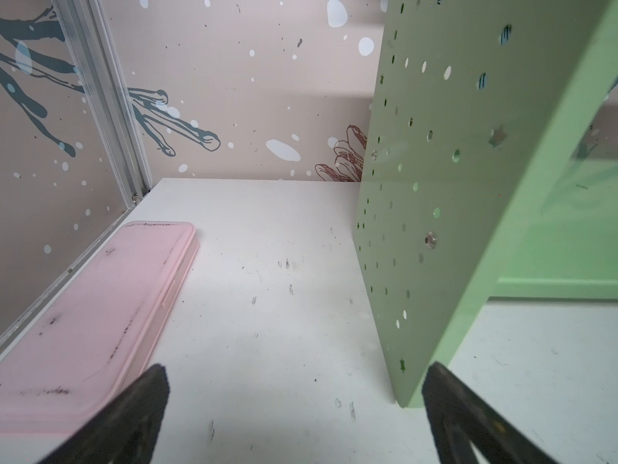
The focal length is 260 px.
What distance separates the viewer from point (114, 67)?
1.229ft

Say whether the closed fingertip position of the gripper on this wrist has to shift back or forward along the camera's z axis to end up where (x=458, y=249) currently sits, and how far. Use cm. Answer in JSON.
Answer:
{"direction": "forward", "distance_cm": 3.3}

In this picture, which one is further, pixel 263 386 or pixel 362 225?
pixel 362 225

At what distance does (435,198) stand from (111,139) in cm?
48.9

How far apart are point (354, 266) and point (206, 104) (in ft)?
1.13

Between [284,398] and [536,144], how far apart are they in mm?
199

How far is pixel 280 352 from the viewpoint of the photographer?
0.22 m

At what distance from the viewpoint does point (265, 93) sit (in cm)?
42.2

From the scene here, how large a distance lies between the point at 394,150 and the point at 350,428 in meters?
0.19

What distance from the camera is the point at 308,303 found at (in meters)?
0.26

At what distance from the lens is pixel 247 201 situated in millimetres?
414

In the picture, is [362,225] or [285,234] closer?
[362,225]

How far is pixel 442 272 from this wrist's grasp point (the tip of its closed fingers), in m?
0.09

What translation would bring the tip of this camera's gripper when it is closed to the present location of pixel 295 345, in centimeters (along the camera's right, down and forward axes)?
(-0.6, 4.2, 13.3)

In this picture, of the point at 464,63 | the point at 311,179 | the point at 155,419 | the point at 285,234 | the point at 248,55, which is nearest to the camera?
the point at 155,419

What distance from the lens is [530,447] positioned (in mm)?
64

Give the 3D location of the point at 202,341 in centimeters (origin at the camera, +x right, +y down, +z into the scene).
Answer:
(-9.3, 8.9, 22.5)

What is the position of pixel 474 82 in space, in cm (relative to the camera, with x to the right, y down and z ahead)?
(7.1, -6.0, 11.5)

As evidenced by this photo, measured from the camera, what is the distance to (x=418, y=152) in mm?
164

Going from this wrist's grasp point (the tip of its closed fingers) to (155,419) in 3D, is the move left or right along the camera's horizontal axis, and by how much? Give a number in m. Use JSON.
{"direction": "left", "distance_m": 0.045}

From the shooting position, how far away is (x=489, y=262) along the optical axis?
0.375 ft

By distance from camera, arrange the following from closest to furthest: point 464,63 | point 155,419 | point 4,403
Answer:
point 155,419, point 464,63, point 4,403

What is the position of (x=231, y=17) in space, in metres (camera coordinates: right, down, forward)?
(-0.113, -0.290, 0.367)

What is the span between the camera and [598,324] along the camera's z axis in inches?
10.55

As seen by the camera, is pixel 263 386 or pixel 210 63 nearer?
pixel 263 386

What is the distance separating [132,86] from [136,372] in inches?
16.13

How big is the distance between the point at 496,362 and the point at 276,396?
0.18 m
